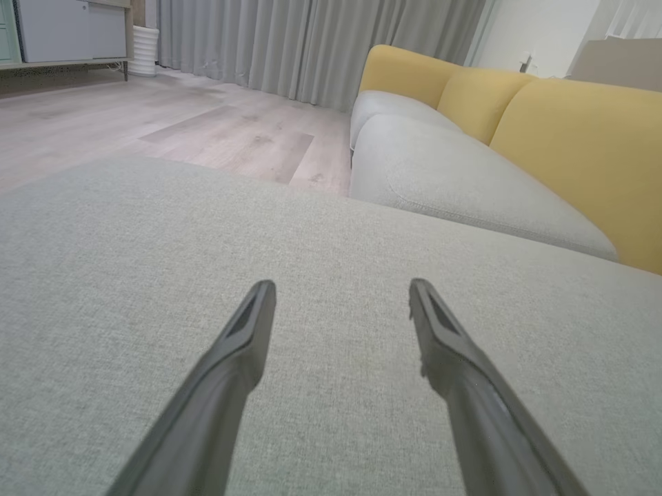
Compute the norm of the vector from point <218, 198> to point <160, 71>. [m] Leave out the unit.
Answer: 3.60
Compute the norm of the vector from point <378, 107> to point <28, 145>. [m] Leave out the unit.
Answer: 1.52
Compute the norm of the vector from point <636, 111> to point <279, 65>. [m] Leave out the unit.
Answer: 3.26
Which is more close to camera, point <279, 65> or point <28, 145>?
Answer: point <28, 145>
Hey, which is nearer the camera, point <218, 198> or point <636, 111>?
Answer: point <218, 198>
Estimate depth: point <420, 460>. [m] Leave out the unit.
Answer: 0.18
Could you check which is nearer to the camera, point <160, 71> or point <378, 107>?
Answer: point <378, 107>
